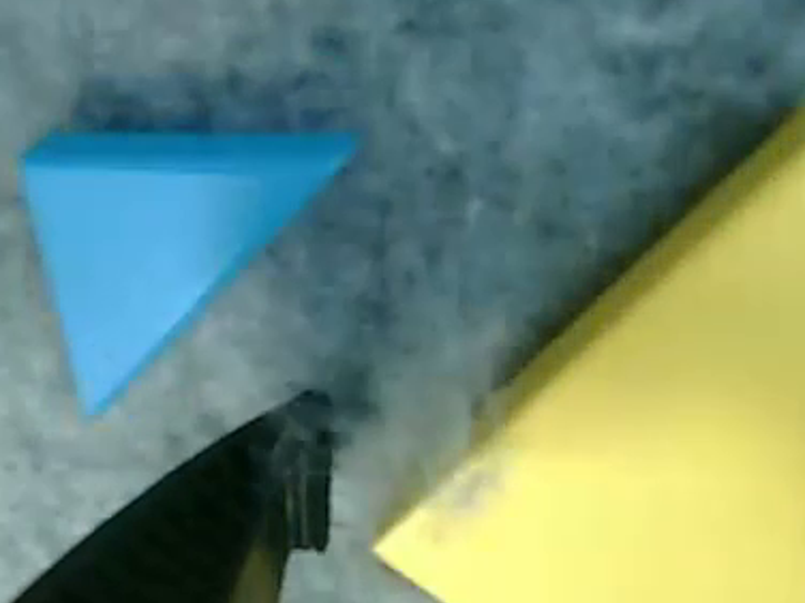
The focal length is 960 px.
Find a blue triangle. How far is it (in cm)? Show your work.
Position in the image: (150, 221)
Edges: (76, 135), (225, 282)
Span in the image = √((225 - 76)² + (282 - 135)²) = 209 px
Real span ≈ 2.2 cm
Distance = focal length × real span / span in the image = 960 × 2.2 / 209 = 10.1 cm
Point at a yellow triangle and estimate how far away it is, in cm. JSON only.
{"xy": [628, 533], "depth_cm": 10.9}
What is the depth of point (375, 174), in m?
0.10
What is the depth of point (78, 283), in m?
0.10
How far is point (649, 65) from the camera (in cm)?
9.2
